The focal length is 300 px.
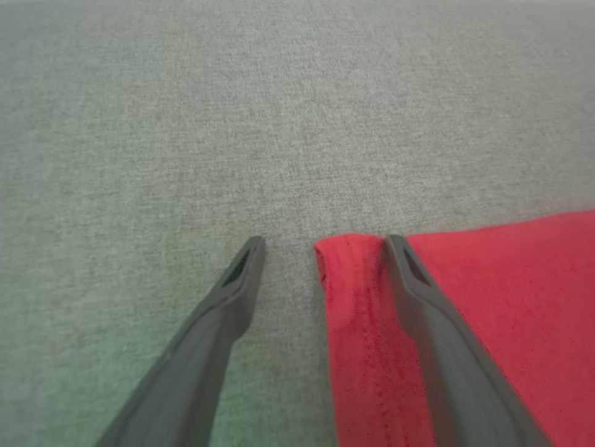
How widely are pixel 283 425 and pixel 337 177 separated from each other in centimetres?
8.6

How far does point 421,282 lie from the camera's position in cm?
8.3

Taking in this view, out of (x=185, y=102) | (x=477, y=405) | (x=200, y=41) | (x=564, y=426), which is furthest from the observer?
(x=200, y=41)

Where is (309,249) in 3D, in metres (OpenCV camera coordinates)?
(0.004, 0.009, 0.104)

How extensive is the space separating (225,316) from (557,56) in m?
0.250

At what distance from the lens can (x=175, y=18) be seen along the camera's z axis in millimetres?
166

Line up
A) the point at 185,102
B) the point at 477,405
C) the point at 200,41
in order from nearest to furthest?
the point at 477,405, the point at 185,102, the point at 200,41

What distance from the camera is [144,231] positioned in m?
0.105

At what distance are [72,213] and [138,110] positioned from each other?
0.050 meters

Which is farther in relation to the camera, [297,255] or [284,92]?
[284,92]

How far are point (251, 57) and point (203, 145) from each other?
60 mm

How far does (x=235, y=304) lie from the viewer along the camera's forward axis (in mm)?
80

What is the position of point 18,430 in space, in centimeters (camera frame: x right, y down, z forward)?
(-7.5, 5.6, 7.9)

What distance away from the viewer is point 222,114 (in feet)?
0.431

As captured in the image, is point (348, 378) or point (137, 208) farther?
point (137, 208)

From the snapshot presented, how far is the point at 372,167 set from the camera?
0.122m

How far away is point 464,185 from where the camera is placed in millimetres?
121

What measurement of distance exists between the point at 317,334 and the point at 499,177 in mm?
103

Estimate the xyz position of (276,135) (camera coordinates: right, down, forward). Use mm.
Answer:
(-8, -36, 127)

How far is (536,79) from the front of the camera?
0.164 metres

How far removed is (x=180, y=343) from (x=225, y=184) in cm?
6.2

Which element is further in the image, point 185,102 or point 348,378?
point 185,102

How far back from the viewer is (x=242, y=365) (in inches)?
3.46
